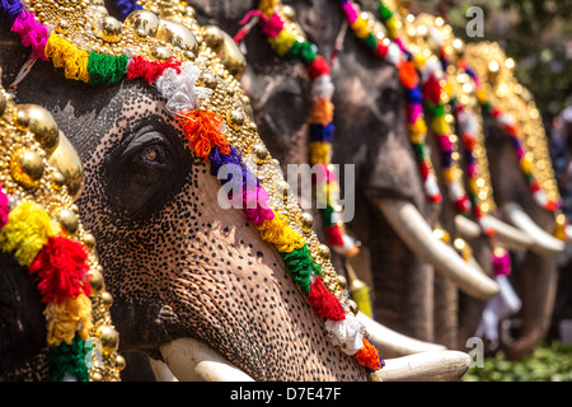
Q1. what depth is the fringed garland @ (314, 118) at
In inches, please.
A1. About 173.3 inches.

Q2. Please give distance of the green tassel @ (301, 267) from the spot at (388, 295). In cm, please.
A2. Around 190.1 centimetres.

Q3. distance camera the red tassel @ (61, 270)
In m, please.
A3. The red tassel @ (61, 270) sits about 2.741 metres away.

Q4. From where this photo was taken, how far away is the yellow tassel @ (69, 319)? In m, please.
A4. I'd say 2.761 metres.

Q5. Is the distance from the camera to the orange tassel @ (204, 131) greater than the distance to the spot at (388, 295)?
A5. No.

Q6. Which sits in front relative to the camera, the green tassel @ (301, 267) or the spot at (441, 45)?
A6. I'd say the green tassel @ (301, 267).

